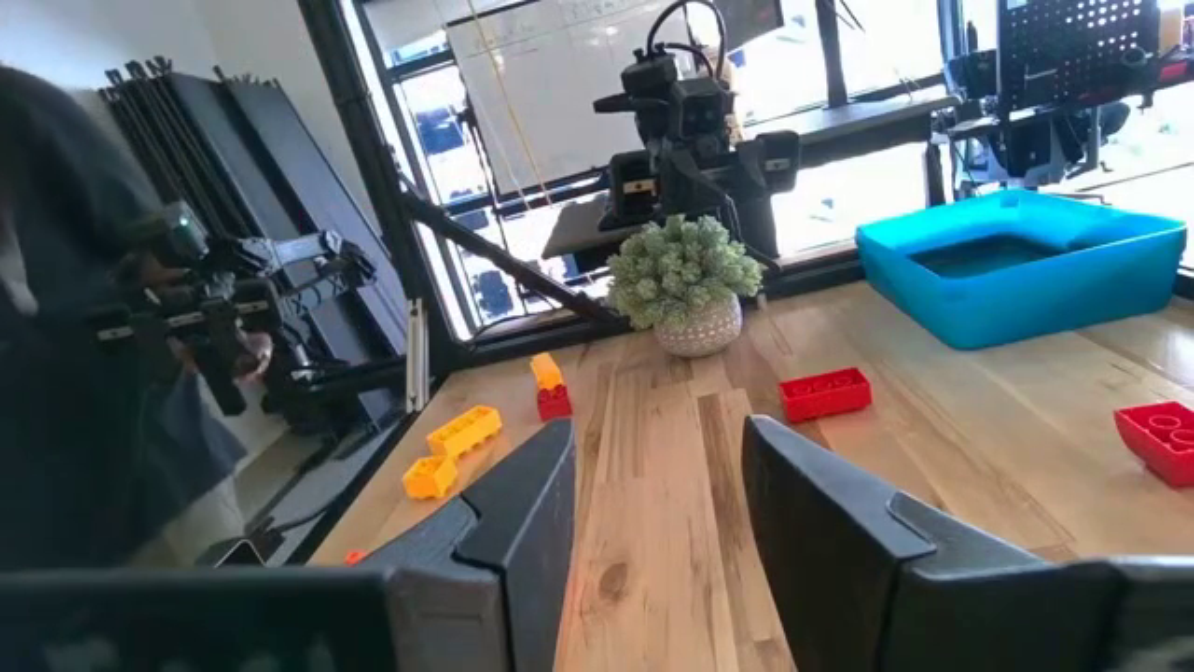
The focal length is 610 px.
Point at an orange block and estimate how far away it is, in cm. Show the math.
Location: (458, 437)
Opposite edges: (434, 451), (496, 413)
Size in pixels = sqrt((496 - 434)**2 + (451 - 413)**2) = 73 px
Physical size ~ 6.7 cm
Distance = focal length * physical size / size in pixels = 610 * 6.7 / 73 = 56.0 cm
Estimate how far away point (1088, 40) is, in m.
2.01
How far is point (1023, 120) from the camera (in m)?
2.11
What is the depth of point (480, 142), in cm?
321.1
